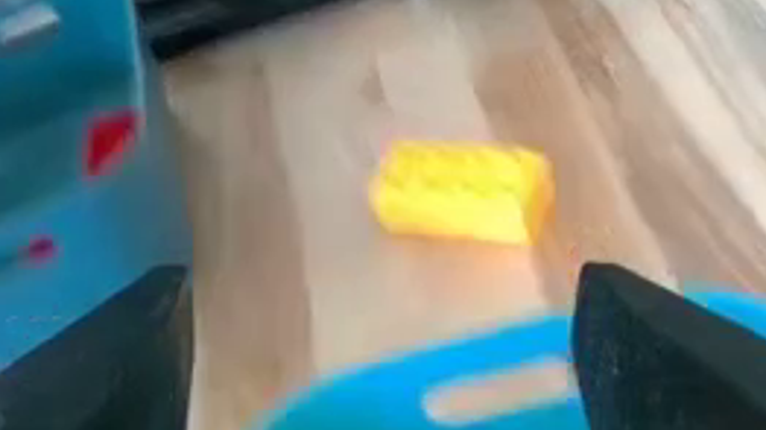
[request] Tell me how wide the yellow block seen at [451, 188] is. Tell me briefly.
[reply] Roughly 3.7 cm.
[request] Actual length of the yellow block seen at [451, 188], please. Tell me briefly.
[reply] around 7.1 cm
